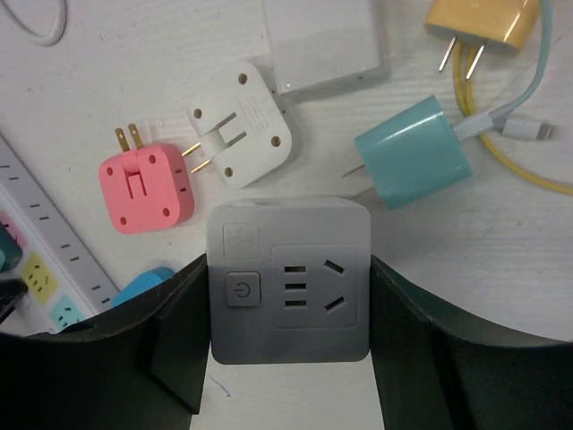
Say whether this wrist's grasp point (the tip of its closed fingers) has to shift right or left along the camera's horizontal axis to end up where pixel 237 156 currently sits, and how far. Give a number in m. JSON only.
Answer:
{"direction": "left", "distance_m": 0.031}

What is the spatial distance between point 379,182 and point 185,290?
105 millimetres

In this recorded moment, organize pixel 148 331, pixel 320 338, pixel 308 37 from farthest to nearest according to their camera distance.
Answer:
pixel 308 37 → pixel 320 338 → pixel 148 331

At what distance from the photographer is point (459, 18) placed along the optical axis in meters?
0.143

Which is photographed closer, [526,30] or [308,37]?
[526,30]

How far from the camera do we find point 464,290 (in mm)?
193

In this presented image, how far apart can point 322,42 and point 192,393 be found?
6.13 inches

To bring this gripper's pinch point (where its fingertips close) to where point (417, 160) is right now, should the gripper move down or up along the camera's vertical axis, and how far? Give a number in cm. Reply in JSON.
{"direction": "up", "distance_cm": 4.5}

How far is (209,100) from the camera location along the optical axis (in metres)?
0.206

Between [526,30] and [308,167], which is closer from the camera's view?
[526,30]

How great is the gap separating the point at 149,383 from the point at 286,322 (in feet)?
0.181

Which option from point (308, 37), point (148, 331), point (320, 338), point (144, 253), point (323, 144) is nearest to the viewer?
point (148, 331)

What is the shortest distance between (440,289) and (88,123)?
271mm

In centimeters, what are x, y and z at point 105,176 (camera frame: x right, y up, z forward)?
(-13.3, 3.1, 24.7)

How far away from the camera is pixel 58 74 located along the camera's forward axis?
263mm

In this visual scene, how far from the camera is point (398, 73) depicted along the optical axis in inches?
7.15

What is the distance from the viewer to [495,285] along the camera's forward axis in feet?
0.614

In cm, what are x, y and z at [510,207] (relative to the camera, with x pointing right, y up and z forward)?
(11.0, 0.7, 17.7)

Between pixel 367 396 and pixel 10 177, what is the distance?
0.328 m

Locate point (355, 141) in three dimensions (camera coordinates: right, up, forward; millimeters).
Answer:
(30, 39, 171)

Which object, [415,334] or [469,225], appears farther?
[469,225]

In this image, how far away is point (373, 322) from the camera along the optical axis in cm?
12.4

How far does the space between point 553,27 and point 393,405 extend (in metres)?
0.175

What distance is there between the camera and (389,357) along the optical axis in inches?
4.12

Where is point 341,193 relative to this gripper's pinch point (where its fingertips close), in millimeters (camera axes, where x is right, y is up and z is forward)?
(29, 34, 57)

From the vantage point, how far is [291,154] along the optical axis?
204 mm

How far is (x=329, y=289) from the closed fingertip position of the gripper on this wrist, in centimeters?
3.0
